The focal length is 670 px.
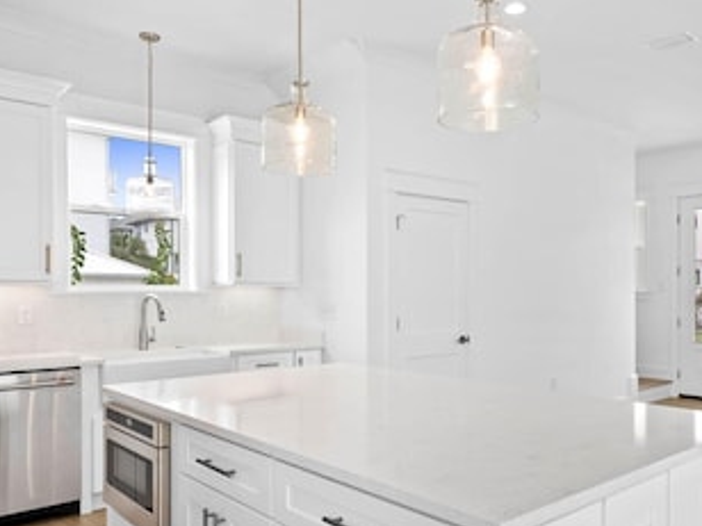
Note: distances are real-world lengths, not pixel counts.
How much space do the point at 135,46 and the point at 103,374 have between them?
89.3 inches

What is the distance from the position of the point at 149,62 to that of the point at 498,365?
3.44 meters

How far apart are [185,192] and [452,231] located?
197 cm

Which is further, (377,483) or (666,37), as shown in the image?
(666,37)

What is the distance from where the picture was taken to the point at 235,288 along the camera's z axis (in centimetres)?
514

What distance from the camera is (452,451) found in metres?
1.57

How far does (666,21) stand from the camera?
4042 millimetres

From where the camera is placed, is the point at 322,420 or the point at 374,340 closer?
the point at 322,420

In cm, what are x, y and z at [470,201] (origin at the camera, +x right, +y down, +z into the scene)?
(96, -47, 519)

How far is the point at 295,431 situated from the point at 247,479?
19 centimetres

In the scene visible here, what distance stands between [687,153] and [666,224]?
854 mm

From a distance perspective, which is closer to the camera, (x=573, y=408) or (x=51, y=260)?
(x=573, y=408)

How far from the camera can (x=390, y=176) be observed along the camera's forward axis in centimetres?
470

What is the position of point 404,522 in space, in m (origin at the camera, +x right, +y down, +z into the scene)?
(0.11, 0.52, 1.30)

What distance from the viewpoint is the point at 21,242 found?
4.08 metres

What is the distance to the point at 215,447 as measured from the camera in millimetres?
2028

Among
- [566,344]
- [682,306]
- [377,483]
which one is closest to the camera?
[377,483]

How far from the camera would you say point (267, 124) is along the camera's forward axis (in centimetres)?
273

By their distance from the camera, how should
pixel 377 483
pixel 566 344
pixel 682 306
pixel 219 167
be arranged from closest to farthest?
pixel 377 483 < pixel 219 167 < pixel 566 344 < pixel 682 306

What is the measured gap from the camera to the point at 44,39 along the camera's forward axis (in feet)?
15.0

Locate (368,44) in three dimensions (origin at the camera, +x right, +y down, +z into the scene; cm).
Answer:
(14, -145, 455)

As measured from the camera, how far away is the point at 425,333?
15.9 ft

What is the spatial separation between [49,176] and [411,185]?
2.28m
